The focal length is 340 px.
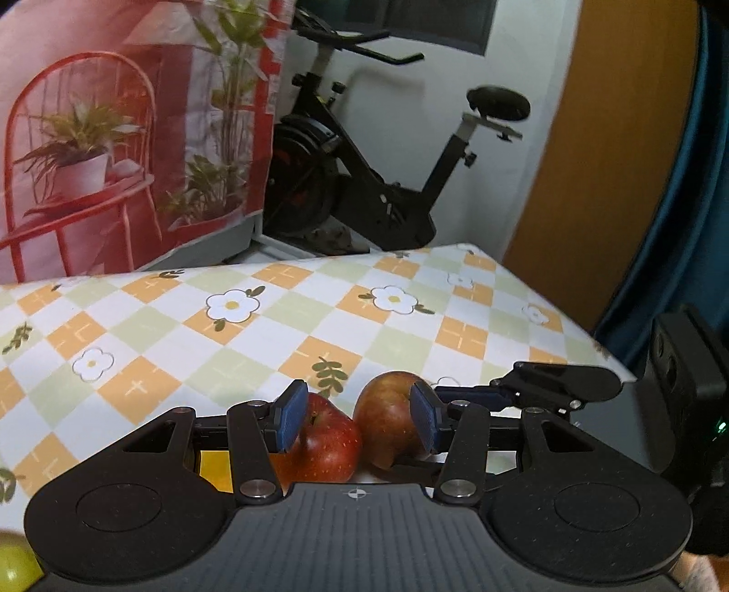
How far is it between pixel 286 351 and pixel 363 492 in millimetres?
241

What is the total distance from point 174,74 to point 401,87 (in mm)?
882

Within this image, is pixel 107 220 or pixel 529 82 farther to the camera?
pixel 529 82

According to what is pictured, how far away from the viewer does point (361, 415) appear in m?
0.203

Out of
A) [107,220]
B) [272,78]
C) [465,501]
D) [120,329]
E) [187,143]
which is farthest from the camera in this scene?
[272,78]

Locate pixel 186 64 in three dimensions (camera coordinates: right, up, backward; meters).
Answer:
(-0.435, 0.620, -0.620)

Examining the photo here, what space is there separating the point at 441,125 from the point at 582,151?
70.6 cm

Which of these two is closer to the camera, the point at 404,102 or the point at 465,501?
the point at 465,501

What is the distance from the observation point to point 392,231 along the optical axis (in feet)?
3.868

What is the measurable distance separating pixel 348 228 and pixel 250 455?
1.298 metres

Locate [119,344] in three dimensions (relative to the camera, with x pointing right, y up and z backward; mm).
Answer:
(-216, -32, -254)

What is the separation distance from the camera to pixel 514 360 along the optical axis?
1.097 ft

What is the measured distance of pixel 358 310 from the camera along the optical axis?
360 millimetres

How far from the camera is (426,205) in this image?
42.73 inches

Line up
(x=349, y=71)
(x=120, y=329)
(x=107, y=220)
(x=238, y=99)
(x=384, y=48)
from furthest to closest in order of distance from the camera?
(x=349, y=71), (x=384, y=48), (x=238, y=99), (x=107, y=220), (x=120, y=329)

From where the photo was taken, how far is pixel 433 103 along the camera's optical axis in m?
1.130

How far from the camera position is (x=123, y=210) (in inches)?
26.32

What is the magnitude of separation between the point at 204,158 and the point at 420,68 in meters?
0.885

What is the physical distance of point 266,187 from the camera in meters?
1.262

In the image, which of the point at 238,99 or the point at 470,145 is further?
the point at 470,145

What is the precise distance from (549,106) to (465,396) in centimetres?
127.4

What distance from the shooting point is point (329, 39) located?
77.1 cm

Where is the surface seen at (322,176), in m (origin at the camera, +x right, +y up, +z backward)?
(-0.126, 0.481, -1.174)
